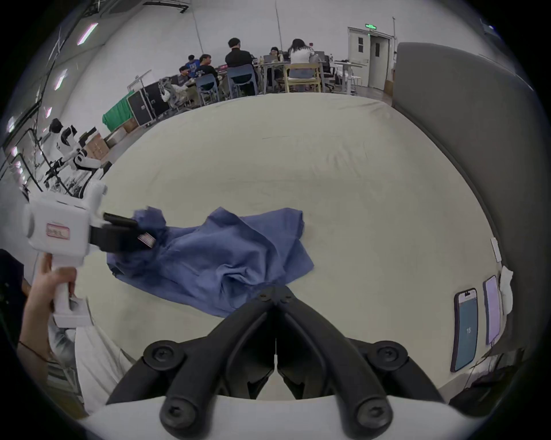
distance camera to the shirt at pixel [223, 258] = 21.9 cm
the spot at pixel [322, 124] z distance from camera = 53.4 cm
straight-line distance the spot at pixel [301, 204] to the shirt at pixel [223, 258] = 17.8 cm
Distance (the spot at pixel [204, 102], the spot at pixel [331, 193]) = 436.5 cm
